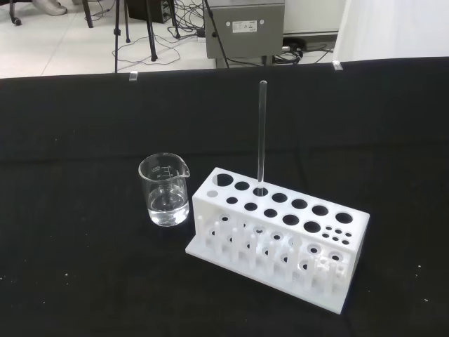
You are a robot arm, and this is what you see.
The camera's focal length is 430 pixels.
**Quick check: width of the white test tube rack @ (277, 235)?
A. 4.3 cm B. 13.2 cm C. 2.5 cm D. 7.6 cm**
B

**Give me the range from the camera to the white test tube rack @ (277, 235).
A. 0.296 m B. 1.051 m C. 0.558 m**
C

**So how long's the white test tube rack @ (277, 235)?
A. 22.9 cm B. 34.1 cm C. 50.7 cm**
A

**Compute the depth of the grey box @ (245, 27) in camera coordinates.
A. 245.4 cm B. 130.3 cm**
A

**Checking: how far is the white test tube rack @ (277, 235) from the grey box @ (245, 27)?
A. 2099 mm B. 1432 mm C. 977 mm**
A

